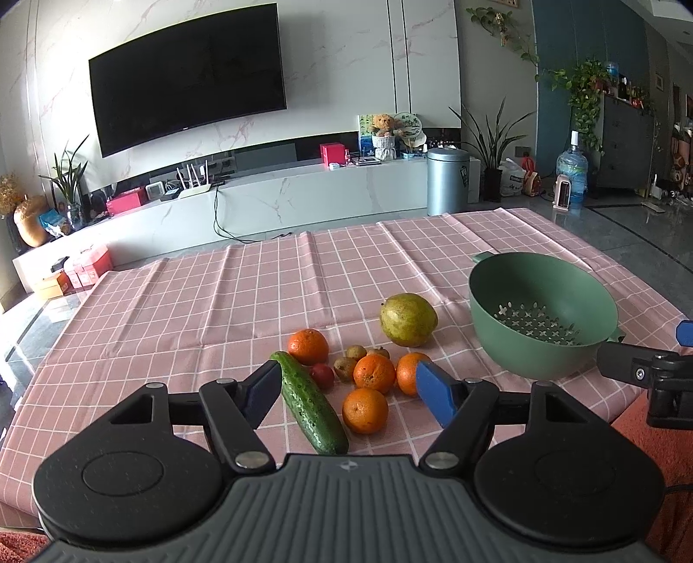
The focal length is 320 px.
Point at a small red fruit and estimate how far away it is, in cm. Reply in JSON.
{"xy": [323, 376], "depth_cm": 34.0}
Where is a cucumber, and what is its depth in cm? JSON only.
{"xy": [313, 405], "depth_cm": 28.6}
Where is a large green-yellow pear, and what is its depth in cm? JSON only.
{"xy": [408, 319], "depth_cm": 36.0}
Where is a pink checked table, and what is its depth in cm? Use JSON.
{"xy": [182, 312], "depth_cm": 49.2}
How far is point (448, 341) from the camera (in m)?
0.390
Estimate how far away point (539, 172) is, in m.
2.287
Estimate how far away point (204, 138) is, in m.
1.699
